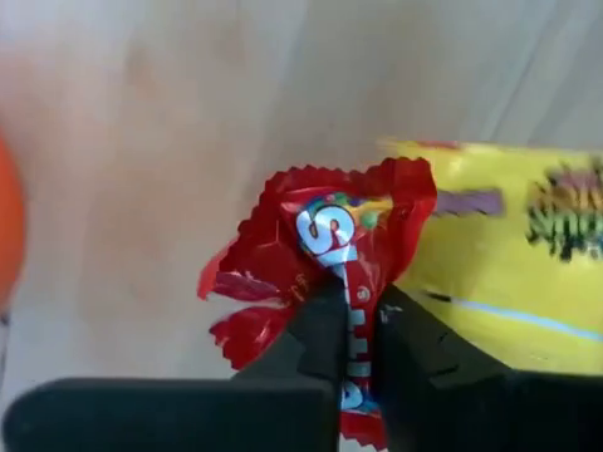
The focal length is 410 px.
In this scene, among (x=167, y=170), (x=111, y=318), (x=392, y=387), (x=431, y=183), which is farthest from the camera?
(x=111, y=318)

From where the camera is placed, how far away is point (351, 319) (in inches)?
3.53

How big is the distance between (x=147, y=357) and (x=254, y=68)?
10.4cm

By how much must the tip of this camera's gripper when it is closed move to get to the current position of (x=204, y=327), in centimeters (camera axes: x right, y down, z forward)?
(-4.7, 1.4, 2.8)

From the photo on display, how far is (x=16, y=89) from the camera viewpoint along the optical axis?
128mm

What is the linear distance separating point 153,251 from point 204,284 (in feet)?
0.071

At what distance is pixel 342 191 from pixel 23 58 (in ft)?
0.348

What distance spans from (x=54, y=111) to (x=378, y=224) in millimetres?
105

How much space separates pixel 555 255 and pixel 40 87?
15.1cm

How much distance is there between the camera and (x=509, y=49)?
0.310ft

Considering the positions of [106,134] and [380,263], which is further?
[106,134]

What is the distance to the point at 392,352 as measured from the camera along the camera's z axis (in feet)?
0.234

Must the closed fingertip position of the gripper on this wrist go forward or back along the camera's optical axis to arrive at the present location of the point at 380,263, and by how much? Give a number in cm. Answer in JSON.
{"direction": "back", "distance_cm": 1.7}

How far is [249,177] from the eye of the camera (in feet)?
0.388

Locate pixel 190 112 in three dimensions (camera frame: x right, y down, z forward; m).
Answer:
(-0.031, -0.032, 0.117)

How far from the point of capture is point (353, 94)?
10.6 centimetres

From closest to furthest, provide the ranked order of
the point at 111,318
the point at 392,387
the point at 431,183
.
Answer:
the point at 392,387 → the point at 431,183 → the point at 111,318

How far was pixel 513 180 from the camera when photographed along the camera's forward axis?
94mm

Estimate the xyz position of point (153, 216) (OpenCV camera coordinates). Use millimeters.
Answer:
(-46, -3, 129)

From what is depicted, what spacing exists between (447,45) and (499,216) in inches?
1.71

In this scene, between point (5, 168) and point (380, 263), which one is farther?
point (5, 168)

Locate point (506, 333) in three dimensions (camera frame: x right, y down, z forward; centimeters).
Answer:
(5.2, 2.7, 10.1)

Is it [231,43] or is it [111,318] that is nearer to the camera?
[231,43]

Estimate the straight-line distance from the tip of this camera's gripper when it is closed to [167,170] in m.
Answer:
0.068

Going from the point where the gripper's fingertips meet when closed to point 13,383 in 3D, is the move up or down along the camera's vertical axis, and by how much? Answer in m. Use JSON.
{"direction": "down", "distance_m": 0.043}

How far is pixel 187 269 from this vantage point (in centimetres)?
13.2

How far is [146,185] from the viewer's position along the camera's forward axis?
0.416ft
